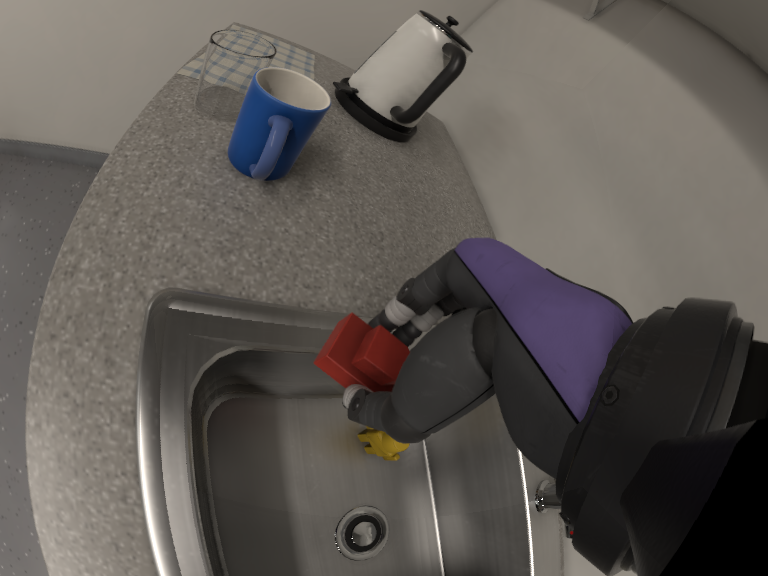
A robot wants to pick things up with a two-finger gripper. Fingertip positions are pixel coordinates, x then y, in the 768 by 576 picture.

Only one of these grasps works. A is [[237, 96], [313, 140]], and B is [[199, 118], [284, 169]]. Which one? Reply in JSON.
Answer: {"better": "A", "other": "slips"}

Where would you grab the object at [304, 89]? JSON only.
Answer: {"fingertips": [[242, 92], [310, 141]]}

